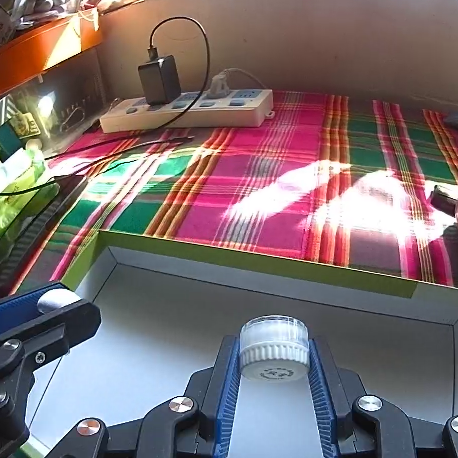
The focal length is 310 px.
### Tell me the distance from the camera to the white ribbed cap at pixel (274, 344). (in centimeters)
10.6

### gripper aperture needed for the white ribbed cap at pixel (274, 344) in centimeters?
2.5

